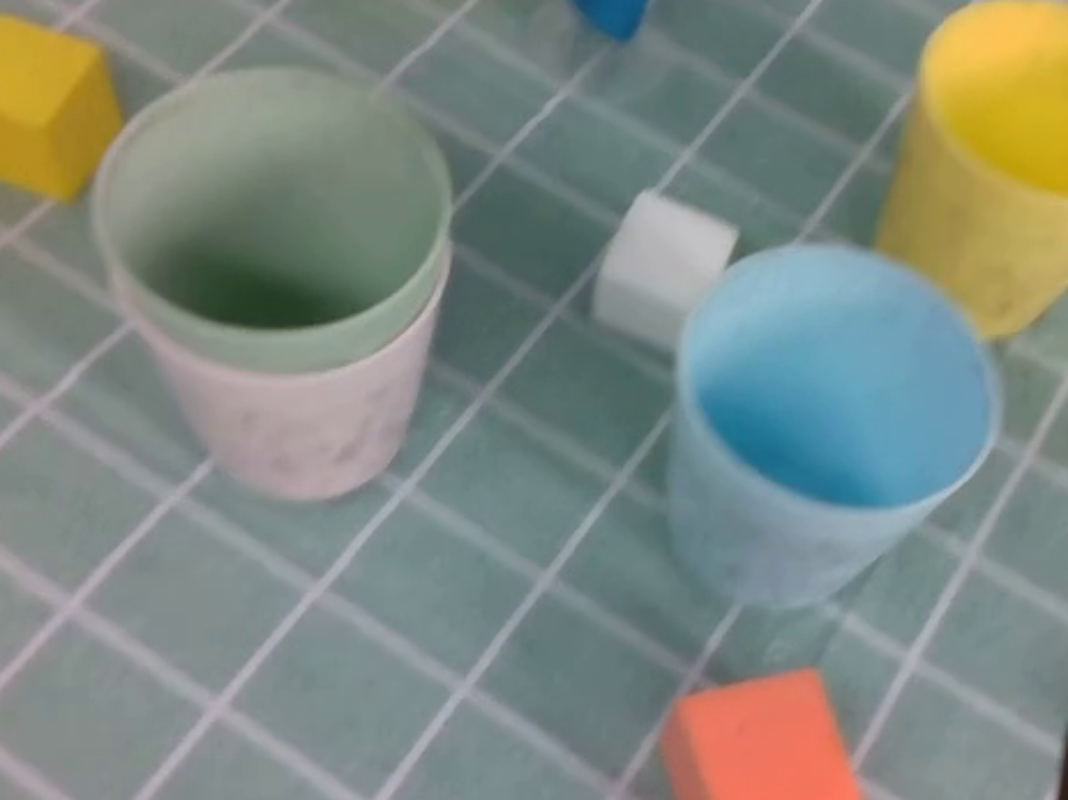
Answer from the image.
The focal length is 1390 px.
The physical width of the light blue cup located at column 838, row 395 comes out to 10.3 centimeters.
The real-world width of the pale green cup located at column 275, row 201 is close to 8.0 centimeters.
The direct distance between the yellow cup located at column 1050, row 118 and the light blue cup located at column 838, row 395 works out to 12.3 centimeters.
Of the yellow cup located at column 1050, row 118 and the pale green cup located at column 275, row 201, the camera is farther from the yellow cup.
